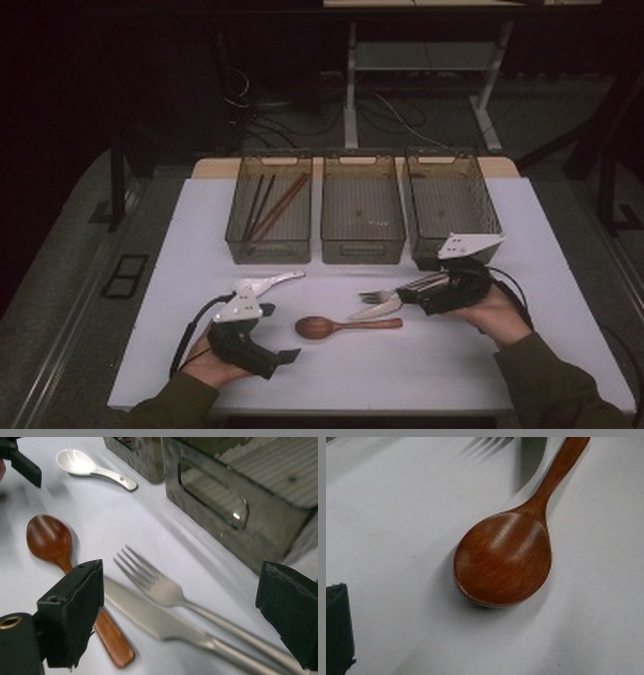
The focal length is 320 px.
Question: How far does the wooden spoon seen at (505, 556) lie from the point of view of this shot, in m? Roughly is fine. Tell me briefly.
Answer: Maybe 0.14 m.

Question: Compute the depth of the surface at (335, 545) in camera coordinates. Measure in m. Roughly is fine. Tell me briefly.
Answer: Roughly 0.15 m from the viewpoint.

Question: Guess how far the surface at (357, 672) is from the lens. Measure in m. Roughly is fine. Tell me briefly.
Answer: 0.11 m, roughly.

